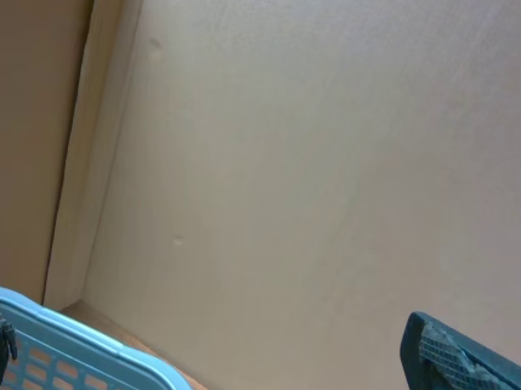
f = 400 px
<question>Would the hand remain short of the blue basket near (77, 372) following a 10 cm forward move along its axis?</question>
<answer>Yes</answer>
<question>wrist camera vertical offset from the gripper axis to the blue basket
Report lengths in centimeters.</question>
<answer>down: 27.9</answer>
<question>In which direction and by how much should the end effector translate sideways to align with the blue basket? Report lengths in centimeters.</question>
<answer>left: 13.6</answer>
